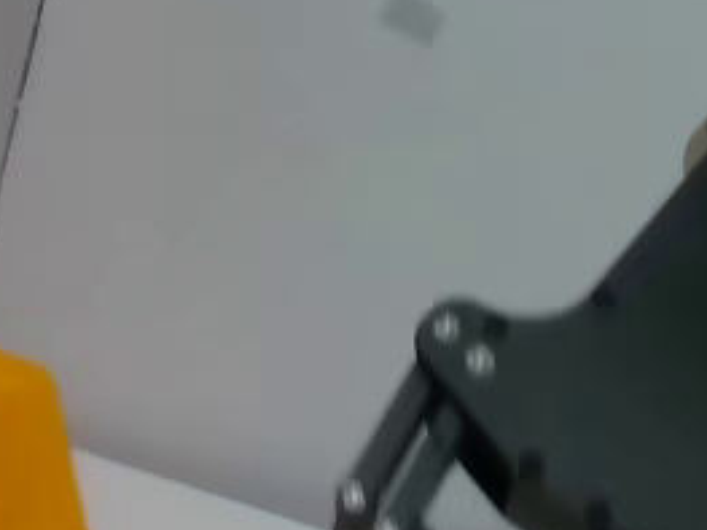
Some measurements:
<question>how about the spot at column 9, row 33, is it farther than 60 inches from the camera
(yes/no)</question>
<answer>No</answer>
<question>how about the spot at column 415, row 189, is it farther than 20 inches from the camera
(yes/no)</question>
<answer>Yes</answer>
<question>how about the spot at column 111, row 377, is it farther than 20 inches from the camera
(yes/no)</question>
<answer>Yes</answer>
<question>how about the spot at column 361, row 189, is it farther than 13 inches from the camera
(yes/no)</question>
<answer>Yes</answer>
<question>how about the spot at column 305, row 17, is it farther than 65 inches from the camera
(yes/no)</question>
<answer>No</answer>
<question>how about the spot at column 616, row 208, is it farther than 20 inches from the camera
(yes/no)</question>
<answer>Yes</answer>
